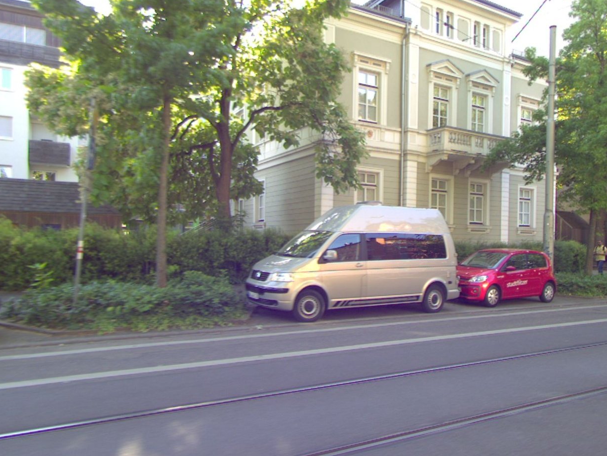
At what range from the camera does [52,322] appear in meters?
8.27

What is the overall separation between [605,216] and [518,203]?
36.8 feet

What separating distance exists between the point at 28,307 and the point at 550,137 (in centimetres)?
1823

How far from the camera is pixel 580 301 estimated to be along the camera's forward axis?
13.0 m

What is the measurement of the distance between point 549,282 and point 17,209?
15.1m

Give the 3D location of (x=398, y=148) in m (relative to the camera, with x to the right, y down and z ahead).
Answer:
(3.83, -3.06, 19.57)

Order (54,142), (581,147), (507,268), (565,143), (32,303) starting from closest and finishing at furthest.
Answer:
(32,303)
(507,268)
(581,147)
(565,143)
(54,142)

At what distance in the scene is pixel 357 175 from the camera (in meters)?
19.2

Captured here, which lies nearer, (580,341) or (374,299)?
(580,341)

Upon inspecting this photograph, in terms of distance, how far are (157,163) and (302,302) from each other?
3854 millimetres

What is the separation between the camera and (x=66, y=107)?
463 inches

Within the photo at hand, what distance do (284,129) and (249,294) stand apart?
645cm

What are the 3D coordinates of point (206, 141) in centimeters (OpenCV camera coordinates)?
(-331, -282, 1691)

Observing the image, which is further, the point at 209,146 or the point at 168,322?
the point at 209,146

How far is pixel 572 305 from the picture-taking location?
39.7 feet

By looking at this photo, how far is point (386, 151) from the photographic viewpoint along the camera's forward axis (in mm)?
19460

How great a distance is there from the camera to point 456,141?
775 inches

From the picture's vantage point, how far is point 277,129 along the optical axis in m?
15.1

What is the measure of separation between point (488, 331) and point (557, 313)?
3.39 m

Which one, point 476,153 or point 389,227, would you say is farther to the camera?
point 476,153

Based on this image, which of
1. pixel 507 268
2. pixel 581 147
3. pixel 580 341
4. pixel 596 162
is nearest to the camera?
pixel 580 341

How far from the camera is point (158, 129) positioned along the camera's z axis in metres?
9.56

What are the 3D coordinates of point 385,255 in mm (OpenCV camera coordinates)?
(1829, 596, 10806)
